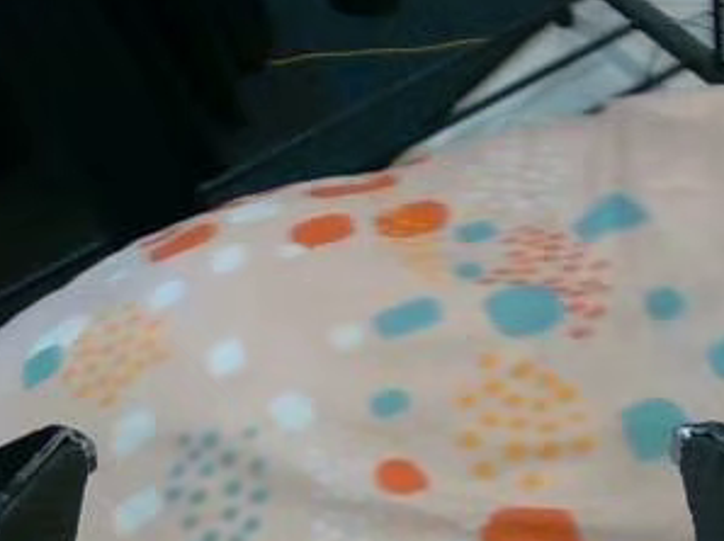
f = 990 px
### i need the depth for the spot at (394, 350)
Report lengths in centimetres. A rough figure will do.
43 centimetres

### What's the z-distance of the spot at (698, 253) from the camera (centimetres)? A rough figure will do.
46 centimetres

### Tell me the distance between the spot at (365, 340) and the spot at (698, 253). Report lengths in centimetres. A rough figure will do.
16 centimetres

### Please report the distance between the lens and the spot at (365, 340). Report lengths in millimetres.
440 millimetres

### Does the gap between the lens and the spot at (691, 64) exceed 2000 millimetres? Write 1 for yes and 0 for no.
0

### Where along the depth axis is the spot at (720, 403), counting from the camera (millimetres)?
406 millimetres

